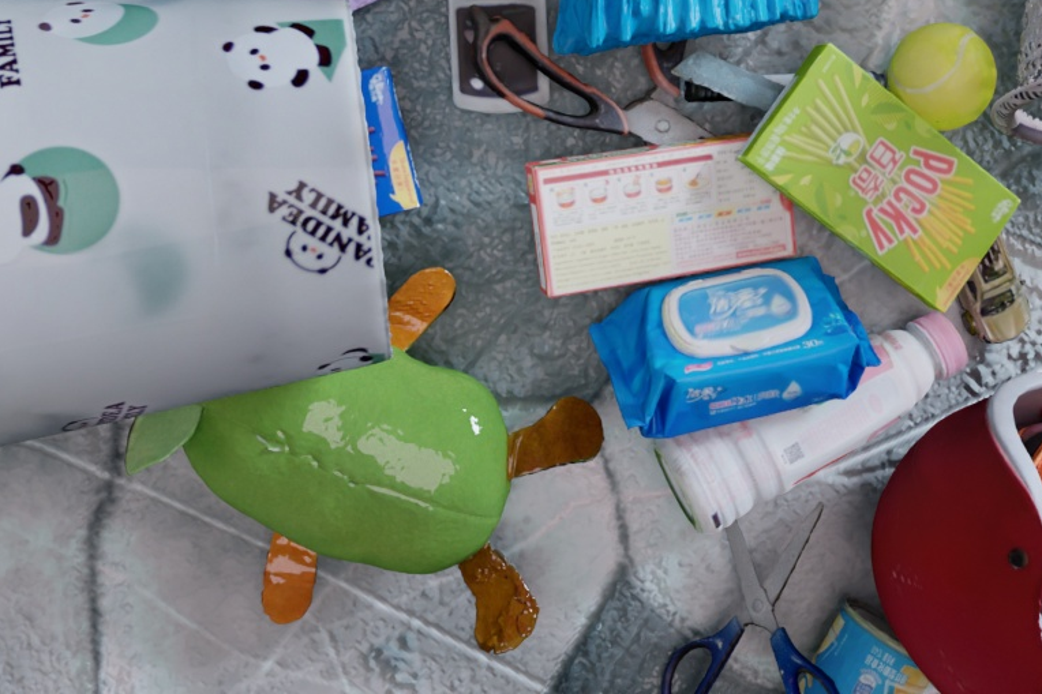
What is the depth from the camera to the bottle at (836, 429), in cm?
76.4
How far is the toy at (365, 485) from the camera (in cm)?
71.0
